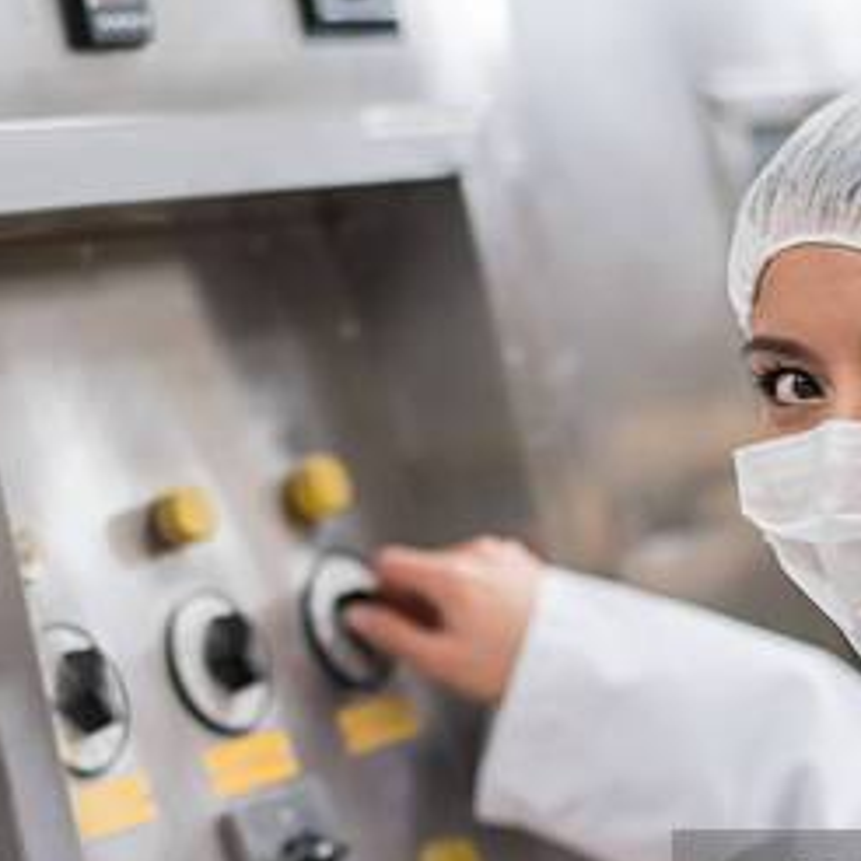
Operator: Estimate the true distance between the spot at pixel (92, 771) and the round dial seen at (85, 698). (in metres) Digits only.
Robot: 0.03
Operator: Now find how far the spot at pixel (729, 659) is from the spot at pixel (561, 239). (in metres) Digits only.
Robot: 0.23
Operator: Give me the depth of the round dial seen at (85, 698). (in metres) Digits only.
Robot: 1.47
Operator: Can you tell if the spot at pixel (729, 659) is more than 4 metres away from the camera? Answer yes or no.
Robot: No
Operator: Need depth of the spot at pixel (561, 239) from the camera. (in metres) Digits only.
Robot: 1.71
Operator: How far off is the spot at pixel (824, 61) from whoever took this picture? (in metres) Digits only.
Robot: 1.87
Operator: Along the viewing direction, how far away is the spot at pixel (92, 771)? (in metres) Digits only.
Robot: 1.48
